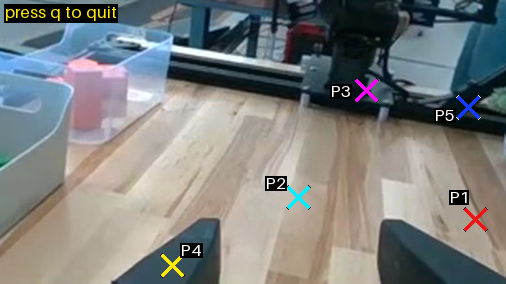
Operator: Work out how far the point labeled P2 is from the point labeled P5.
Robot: About 35.9 centimetres.
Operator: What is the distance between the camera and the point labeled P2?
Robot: 49.6 centimetres, roughly.
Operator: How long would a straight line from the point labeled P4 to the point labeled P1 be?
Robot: Best guess: 47.4 centimetres.
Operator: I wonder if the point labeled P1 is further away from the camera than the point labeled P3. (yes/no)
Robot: No.
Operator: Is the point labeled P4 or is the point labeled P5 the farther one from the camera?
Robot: I'd go with the point labeled P5.
